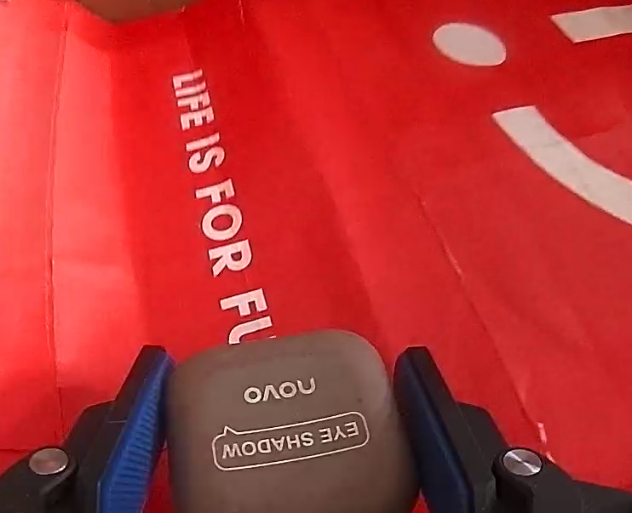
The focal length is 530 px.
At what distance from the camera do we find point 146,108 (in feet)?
0.627

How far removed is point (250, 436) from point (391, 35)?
173 mm

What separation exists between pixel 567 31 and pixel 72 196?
223 millimetres

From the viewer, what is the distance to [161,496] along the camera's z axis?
116 mm

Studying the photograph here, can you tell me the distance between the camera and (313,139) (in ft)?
0.576

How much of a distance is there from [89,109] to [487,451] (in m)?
0.174

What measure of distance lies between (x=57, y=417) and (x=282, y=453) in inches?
2.48

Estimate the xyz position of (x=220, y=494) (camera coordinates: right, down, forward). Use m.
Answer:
(-0.017, 0.044, 0.088)

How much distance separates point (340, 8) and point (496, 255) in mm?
134

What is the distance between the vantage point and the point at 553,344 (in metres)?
0.136

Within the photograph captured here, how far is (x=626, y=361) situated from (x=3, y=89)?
0.223 metres

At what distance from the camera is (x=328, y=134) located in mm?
176

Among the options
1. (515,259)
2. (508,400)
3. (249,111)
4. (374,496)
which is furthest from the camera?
(249,111)

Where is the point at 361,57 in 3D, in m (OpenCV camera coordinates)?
(0.019, -0.078, 0.197)

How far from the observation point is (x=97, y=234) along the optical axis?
15.3 cm

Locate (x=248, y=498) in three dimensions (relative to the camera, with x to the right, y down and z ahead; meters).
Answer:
(-0.012, 0.044, 0.088)

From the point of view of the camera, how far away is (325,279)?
14.9cm

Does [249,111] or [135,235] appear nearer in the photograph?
[135,235]

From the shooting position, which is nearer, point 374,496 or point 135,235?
point 374,496

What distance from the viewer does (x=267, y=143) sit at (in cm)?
17.7

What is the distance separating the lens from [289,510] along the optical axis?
0.088 metres

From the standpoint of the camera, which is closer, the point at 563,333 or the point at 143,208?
the point at 563,333

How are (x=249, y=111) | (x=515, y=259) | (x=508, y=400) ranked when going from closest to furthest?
(x=508, y=400) < (x=515, y=259) < (x=249, y=111)
